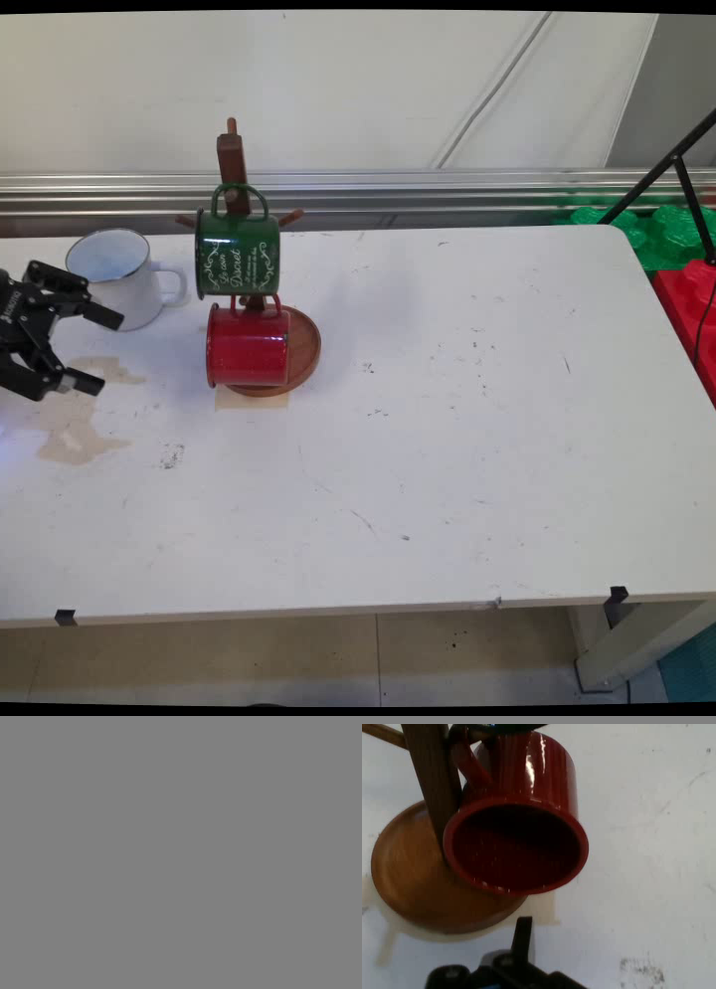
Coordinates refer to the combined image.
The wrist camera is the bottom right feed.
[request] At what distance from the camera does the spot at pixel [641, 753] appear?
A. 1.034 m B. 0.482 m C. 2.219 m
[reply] B
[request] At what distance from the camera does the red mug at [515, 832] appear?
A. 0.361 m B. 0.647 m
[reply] A
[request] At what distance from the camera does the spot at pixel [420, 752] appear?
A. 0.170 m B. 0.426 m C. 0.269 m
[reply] C
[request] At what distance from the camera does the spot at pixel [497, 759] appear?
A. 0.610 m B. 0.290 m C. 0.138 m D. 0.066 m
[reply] B
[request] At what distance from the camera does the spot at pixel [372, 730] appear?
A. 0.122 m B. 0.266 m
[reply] B
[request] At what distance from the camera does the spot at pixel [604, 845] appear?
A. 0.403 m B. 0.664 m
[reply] A
